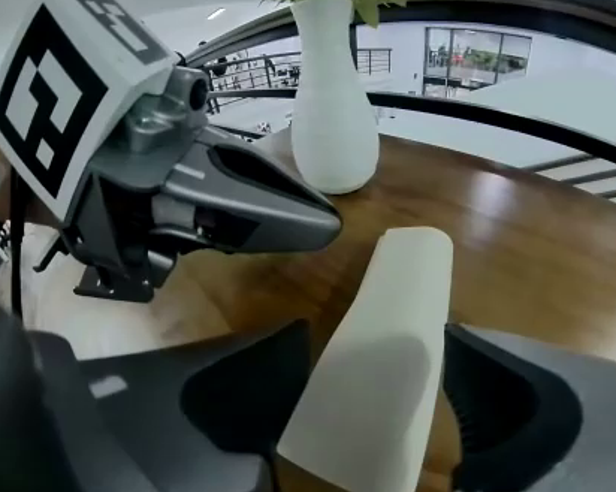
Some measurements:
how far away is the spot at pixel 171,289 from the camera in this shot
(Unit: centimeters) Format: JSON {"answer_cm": 21.8}
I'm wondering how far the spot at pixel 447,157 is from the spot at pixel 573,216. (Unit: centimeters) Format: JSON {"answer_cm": 19.3}
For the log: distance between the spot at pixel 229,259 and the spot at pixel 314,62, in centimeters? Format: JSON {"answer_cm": 20.4}
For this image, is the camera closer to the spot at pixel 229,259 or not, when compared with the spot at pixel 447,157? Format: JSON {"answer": true}
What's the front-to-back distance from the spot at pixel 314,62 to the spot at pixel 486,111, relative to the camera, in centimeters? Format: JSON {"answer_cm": 9.2}
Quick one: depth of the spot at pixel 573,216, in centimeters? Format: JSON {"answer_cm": 14.3}
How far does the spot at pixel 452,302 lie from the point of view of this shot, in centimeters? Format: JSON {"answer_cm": 14.1}
